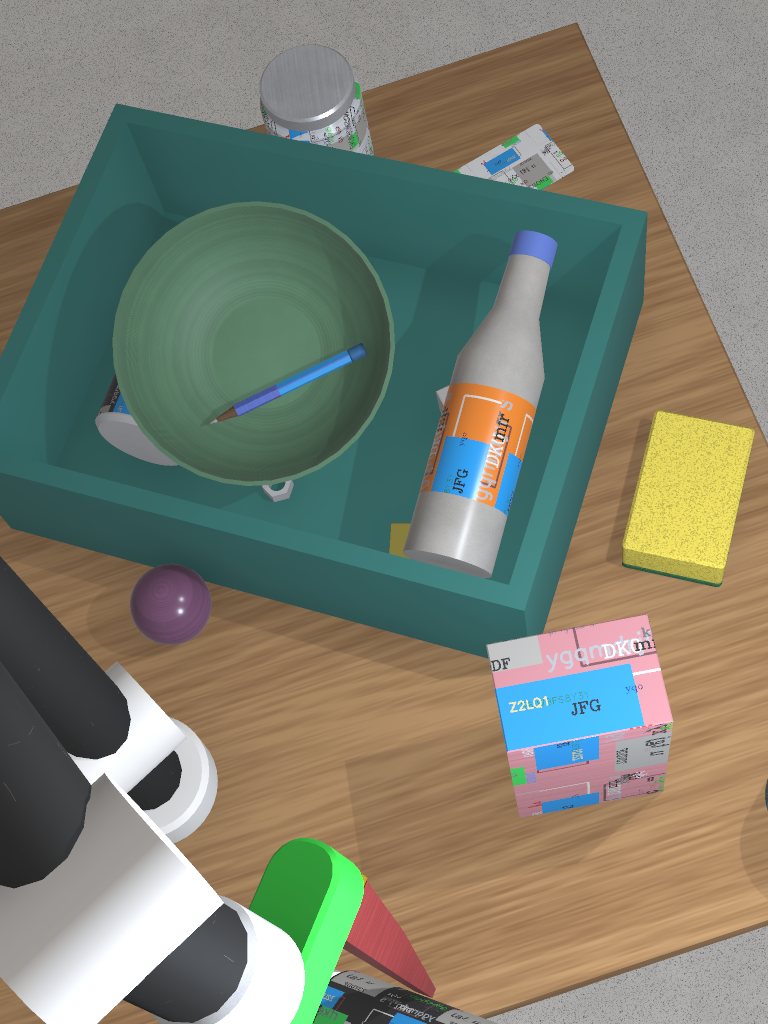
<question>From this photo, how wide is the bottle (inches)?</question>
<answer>2.3in.</answer>
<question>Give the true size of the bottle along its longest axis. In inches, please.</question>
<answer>9.2in.</answer>
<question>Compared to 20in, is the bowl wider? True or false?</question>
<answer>False.</answer>
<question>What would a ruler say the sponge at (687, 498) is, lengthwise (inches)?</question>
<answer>4.4in.</answer>
